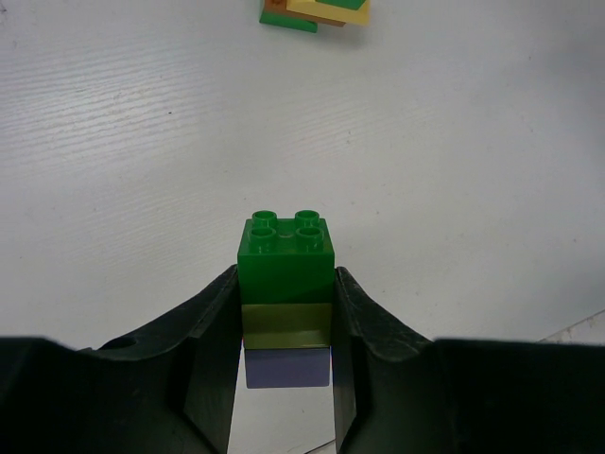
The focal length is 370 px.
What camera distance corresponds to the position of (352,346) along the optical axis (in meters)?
0.081

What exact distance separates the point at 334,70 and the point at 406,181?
11.4 centimetres

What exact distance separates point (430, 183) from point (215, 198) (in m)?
0.193

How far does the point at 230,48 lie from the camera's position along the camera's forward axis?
0.283 metres

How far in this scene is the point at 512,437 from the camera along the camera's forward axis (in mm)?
30

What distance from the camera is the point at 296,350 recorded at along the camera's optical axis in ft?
0.435

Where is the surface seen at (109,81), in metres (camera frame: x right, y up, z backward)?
(-0.137, 0.109, -0.265)

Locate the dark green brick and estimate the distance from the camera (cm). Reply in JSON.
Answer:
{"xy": [286, 254], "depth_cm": 11.7}

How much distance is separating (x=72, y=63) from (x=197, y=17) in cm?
9.5

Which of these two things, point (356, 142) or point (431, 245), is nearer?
point (356, 142)

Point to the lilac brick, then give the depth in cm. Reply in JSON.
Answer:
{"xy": [286, 367], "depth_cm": 13.6}

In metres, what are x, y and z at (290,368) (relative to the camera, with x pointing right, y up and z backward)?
(-0.003, -0.050, -0.136)

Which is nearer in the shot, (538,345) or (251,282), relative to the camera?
(538,345)

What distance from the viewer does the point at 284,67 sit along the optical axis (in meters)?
0.294

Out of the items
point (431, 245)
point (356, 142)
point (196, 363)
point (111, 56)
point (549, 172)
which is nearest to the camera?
point (196, 363)

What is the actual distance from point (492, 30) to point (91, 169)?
36.7 centimetres

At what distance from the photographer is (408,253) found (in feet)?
1.118

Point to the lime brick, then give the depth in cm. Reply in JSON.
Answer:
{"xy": [286, 324], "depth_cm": 12.8}

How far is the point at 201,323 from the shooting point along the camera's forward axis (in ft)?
0.290

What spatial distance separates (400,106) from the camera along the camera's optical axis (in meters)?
0.323
